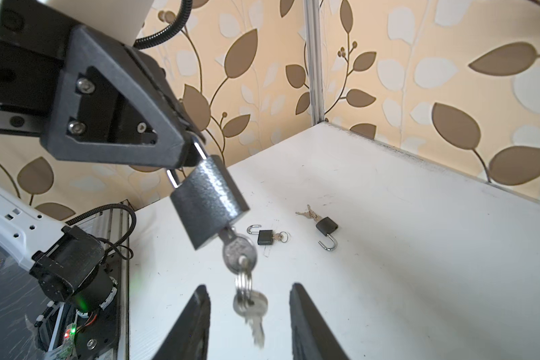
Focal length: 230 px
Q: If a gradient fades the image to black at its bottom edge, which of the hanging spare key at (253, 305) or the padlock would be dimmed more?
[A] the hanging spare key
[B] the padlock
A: A
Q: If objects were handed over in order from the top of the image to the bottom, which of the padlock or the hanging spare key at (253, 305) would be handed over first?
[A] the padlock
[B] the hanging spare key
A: A
